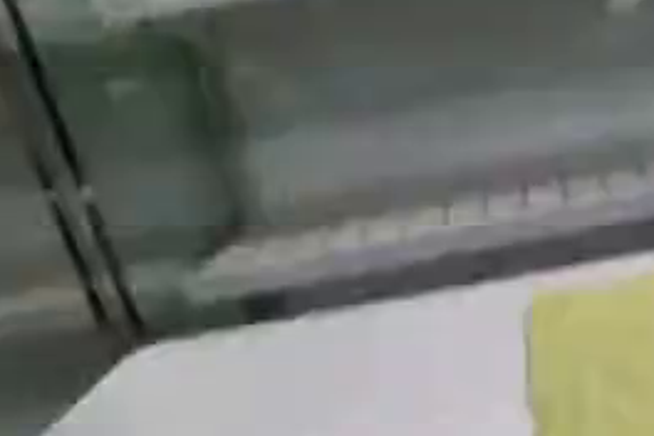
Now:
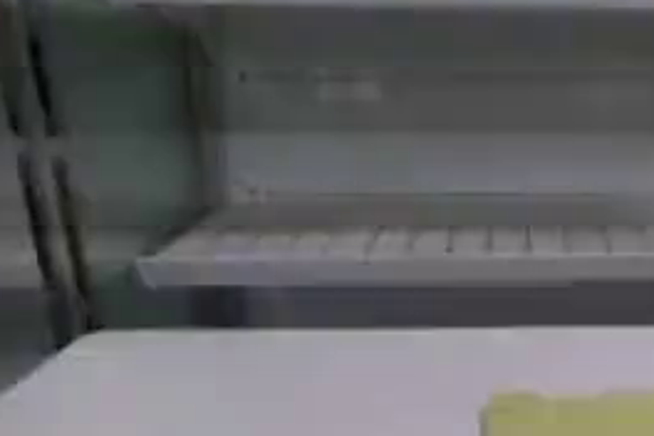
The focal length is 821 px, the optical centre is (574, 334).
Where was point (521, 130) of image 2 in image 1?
[538, 81]
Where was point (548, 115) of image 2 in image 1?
[563, 60]
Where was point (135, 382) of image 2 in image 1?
[190, 395]
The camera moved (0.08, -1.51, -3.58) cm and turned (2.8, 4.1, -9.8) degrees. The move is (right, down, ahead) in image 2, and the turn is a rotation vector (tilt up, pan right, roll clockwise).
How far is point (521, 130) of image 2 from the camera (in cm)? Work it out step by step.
In image 1: (538, 81)
Lens distortion: small
Corrected for the turn = (538, 81) rotated by (-2.8, -4.1, 9.8) degrees = (520, 116)
Disparity in y = 116 − 130 = -14 px
Pixels from centre = 116 − 334 = -218 px
Depth = (focal length × move down − pixels from centre × move ahead) ÷ disparity = (821 × (-1.51) − (-218) × (-3.58)) ÷ (-14) = (-1239.71 − 780.44) ÷ (-14) = -2020.15 ÷ (-14) = 144.3 cm
